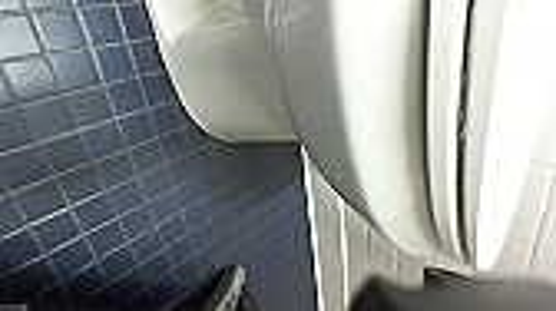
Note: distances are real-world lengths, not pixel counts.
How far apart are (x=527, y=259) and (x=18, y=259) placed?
0.800 m

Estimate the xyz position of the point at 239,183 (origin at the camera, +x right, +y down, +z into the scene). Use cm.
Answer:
(-7.6, 4.4, 66.5)

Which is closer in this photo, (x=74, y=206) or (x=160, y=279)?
(x=74, y=206)

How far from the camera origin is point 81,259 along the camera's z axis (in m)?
0.457

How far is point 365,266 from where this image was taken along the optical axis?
0.810 metres

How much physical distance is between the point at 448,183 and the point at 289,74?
14.7cm

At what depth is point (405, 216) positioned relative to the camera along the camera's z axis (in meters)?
0.258

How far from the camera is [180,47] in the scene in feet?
1.510

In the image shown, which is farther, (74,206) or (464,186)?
(74,206)

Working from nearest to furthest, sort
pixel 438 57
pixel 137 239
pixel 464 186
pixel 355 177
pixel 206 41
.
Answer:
pixel 438 57 < pixel 464 186 < pixel 355 177 < pixel 206 41 < pixel 137 239

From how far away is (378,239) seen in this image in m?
0.749

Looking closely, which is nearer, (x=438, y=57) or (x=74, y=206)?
(x=438, y=57)

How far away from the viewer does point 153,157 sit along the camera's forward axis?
514 millimetres

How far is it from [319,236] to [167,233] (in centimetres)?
50.1

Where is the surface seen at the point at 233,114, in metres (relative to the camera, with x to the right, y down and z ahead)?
(-0.064, -0.078, 0.465)

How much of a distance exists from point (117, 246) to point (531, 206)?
68.5cm

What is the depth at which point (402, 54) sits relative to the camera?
0.181 metres

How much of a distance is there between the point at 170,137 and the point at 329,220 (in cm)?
52.0

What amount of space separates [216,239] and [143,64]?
0.375m

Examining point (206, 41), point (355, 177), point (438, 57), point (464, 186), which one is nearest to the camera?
point (438, 57)

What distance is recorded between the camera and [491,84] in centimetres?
15.8

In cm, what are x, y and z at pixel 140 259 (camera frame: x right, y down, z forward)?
(-23.7, 17.1, 52.7)

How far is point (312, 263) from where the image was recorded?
3.088 feet
